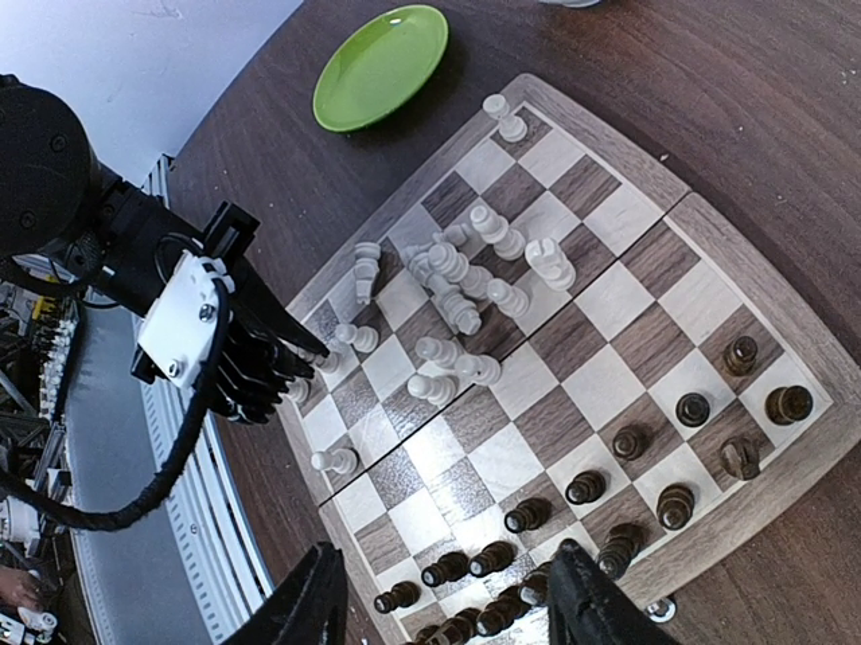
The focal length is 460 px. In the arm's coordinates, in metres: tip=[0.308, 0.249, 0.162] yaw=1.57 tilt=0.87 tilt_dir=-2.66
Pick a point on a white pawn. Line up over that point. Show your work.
White pawn: pixel (363, 339)
Where the gripper would land: (574, 509)
Offset right in the image ~ -0.116 m
Offset up in the image ~ 0.100 m
Image right, in the arm's axes = (cos(yaw), sin(yaw)) = (cos(1.57), sin(1.57)) = (0.001, 1.000)
Image up, in the arm's axes = (-sin(yaw), cos(yaw)) = (-1.000, 0.001)
Move = offset right * image right + offset up * image up = -0.116 * (0.001, 1.000) + 0.100 * (-1.000, 0.001) = (-0.100, -0.116) m
Goal = tip + move = (0.308, 0.249) + (-0.100, -0.116) = (0.208, 0.133) m
Length of the move = sqrt((-0.100)**2 + (-0.116)**2) = 0.153 m
Lined up before moving (within 0.02 m)? 0.153 >= 0.02, so no
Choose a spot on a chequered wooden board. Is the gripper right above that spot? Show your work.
Chequered wooden board: pixel (602, 356)
Where the gripper would land: (574, 509)
Offset right in the image ~ 0.019 m
Offset up in the image ~ 0.070 m
Image right, in the arm's axes = (cos(yaw), sin(yaw)) = (cos(1.57), sin(1.57)) = (0.001, 1.000)
Image up, in the arm's axes = (-sin(yaw), cos(yaw)) = (-1.000, 0.001)
Move = offset right * image right + offset up * image up = 0.019 * (0.001, 1.000) + 0.070 * (-1.000, 0.001) = (-0.070, 0.019) m
Goal = tip + move = (0.308, 0.249) + (-0.070, 0.019) = (0.238, 0.268) m
Length of the move = sqrt((-0.070)**2 + 0.019**2) = 0.073 m
Lined up (within 0.02 m)? 0.073 >= 0.02, so no
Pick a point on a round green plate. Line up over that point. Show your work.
Round green plate: pixel (393, 54)
Where the gripper would land: (574, 509)
Offset right in the image ~ -0.114 m
Offset up in the image ~ 0.376 m
Image right, in the arm's axes = (cos(yaw), sin(yaw)) = (cos(1.57), sin(1.57)) = (0.001, 1.000)
Image up, in the arm's axes = (-sin(yaw), cos(yaw)) = (-1.000, 0.001)
Move = offset right * image right + offset up * image up = -0.114 * (0.001, 1.000) + 0.376 * (-1.000, 0.001) = (-0.376, -0.114) m
Goal = tip + move = (0.308, 0.249) + (-0.376, -0.114) = (-0.068, 0.135) m
Length of the move = sqrt((-0.376)**2 + (-0.114)**2) = 0.393 m
Lined up before moving (within 0.02 m)? 0.393 >= 0.02, so no
